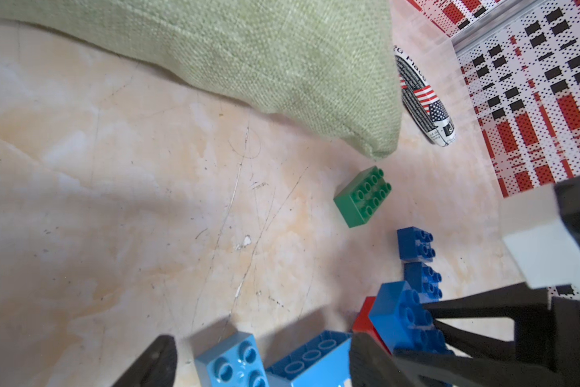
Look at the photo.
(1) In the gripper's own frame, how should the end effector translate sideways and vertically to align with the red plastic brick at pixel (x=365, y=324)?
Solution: right by 7.5 cm, down by 7.8 cm
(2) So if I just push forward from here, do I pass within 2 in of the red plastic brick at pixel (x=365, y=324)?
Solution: no
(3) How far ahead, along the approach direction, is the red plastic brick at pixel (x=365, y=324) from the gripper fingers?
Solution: 7.2 cm
